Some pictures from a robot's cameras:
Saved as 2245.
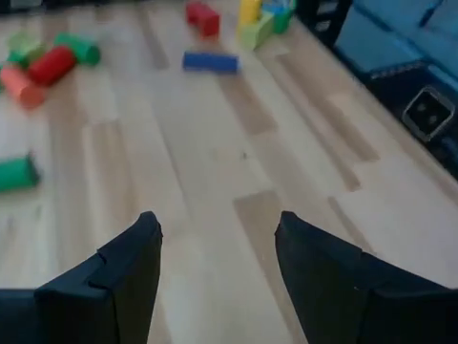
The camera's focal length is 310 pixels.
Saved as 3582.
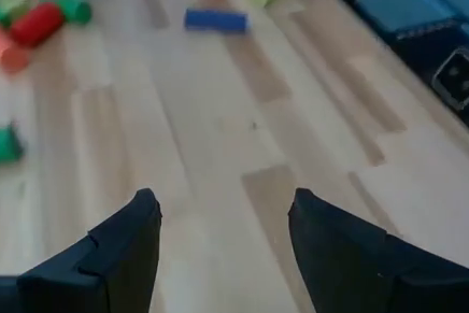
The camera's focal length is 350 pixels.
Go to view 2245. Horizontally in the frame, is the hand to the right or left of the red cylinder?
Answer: Right
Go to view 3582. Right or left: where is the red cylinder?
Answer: Left
